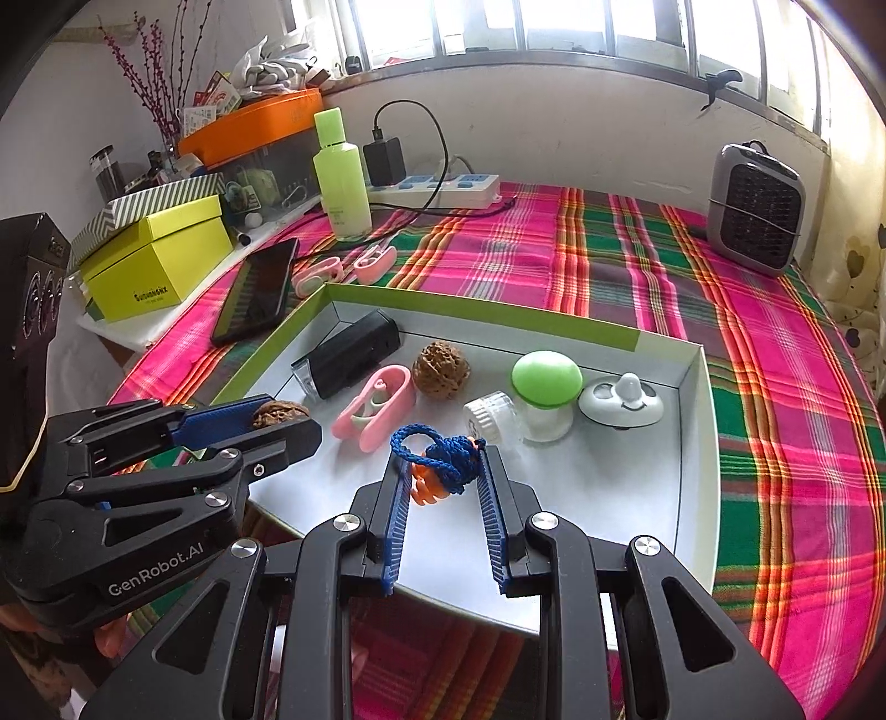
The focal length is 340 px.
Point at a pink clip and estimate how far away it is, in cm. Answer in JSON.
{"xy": [386, 398], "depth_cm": 17.9}
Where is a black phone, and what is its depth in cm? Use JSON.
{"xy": [253, 308], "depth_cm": 27.2}
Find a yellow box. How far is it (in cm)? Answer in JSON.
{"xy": [155, 276], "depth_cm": 31.5}
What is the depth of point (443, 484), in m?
0.109
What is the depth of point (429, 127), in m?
0.480
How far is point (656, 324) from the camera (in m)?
0.206
